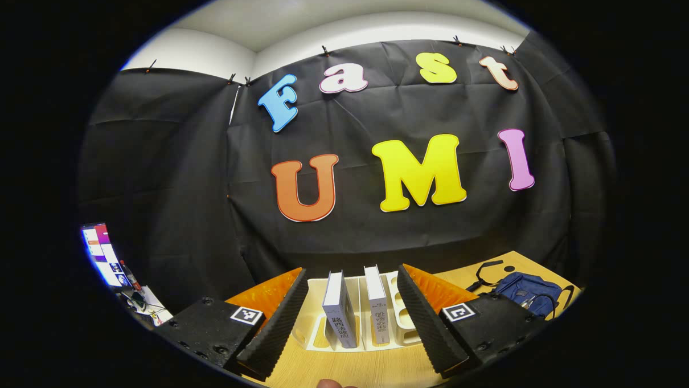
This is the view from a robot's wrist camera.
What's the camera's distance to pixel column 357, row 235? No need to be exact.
Around 688 millimetres.
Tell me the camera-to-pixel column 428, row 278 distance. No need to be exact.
Around 115 millimetres.
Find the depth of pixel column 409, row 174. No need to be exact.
Around 653 millimetres.
